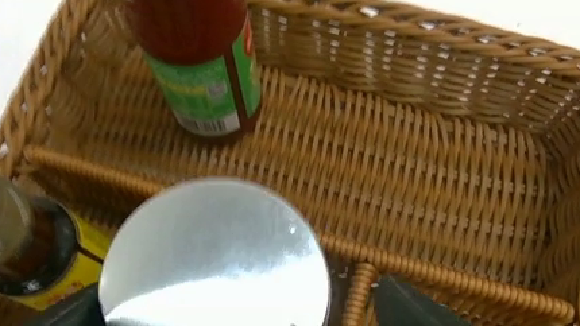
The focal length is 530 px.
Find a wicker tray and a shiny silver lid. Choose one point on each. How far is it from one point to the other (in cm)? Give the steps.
Wicker tray: pixel (459, 156), depth ≈ 29.3 cm
Shiny silver lid: pixel (213, 291), depth ≈ 12.8 cm
Difference across the image ≈ 13.2 cm
Depth difference = 29.3 − 12.8 = 16.5 cm
Straight-line distance = √(difference across the image² + depth difference²) = √(13.2² + 16.5²) = 21.1 cm
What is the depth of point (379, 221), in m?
0.286
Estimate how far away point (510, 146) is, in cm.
28.9
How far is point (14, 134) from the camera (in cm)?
26.0
